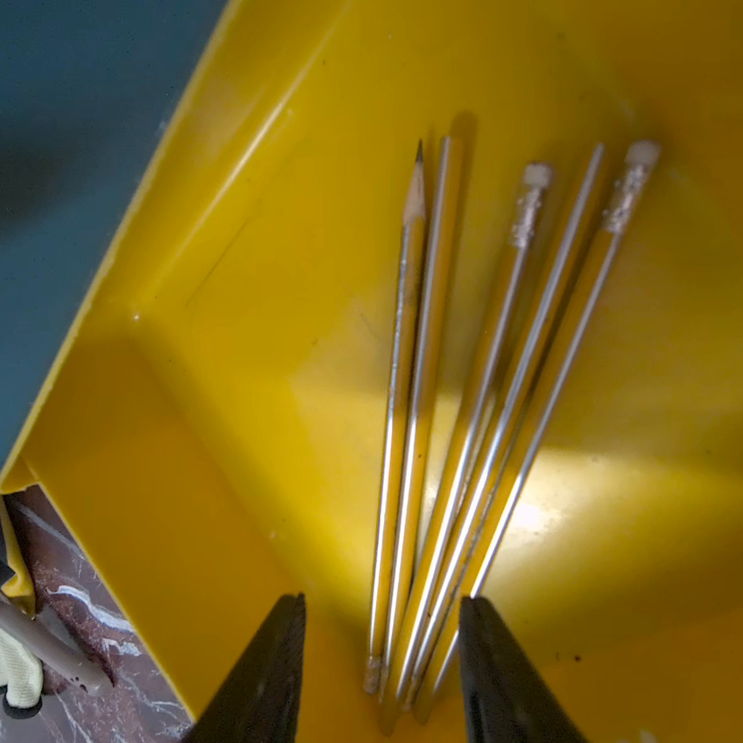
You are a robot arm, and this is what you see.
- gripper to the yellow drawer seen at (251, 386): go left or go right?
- left
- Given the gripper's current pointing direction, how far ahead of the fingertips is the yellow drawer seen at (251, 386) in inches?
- 3.1 inches
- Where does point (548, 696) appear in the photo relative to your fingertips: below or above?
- below
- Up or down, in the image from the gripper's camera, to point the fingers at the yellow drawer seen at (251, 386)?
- up
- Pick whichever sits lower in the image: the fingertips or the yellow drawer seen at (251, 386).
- the fingertips
